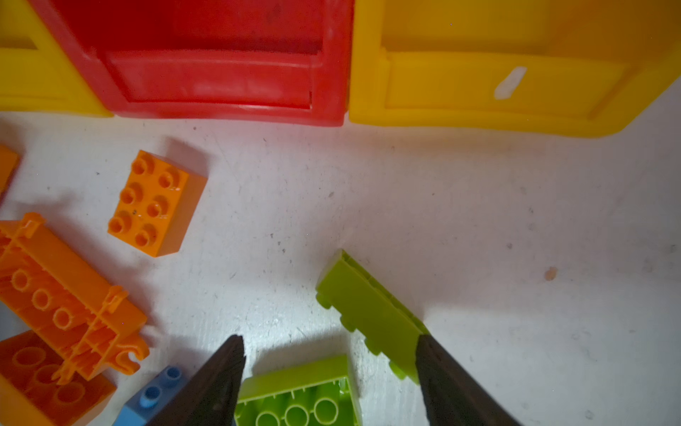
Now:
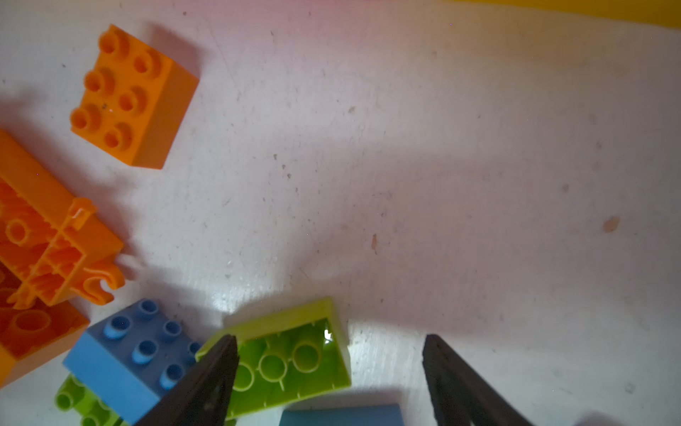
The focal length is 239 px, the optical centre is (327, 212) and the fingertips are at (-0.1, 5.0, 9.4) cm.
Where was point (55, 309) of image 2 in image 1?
[90, 382]
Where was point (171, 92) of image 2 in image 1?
[186, 195]
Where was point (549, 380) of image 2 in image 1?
[519, 412]
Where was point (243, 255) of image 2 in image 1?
[248, 320]
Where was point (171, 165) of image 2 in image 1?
[186, 248]
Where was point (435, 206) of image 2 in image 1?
[405, 267]
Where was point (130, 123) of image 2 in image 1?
[155, 224]
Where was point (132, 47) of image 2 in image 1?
[157, 168]
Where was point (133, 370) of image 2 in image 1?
out of view
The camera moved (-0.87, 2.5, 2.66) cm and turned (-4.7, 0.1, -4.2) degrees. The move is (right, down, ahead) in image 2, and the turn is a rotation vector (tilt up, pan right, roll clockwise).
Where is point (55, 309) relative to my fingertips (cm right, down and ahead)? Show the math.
Match in image 1: (90, 382)
Lens distortion: small
With the camera's turn undone = (90, 382) rotated by (4.7, -0.1, 4.2) degrees = (90, 338)
Disparity in x = 90 - 55 = 35 px
Pixels from centre = 90 - 327 = -237 px
Depth = (focal length × move right - pixels from centre × move ahead) / disparity = (239 × (-0.87) - (-237) × 2.66) / 35 = (-207.93 - (-630.42)) / 35 = 422.49 / 35 = 12.1 cm
Right of the camera ≈ -13.8 cm
Down from the camera ≈ 4.6 cm
Offset = (right, down, depth) - fingertips = (-13.8, 4.6, 12.1) - (-0.1, 5.0, 9.4) = (-13.7, -0.4, 2.7) cm
Is that point where the fingertips would close? no
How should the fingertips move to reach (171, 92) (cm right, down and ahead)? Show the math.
Match in image 1: (186, 195)
Lens distortion: small, but non-square pixels can throw off triangulation
Depth by eye ≈ 10.8 cm
Right of the camera ≈ -7.1 cm
Down from the camera ≈ -5.1 cm
Offset = (right, down, depth) - fingertips = (-7.1, -5.1, 10.8) - (-0.1, 5.0, 9.4) = (-7.0, -10.1, 1.4) cm
Is that point where the fingertips would close? no
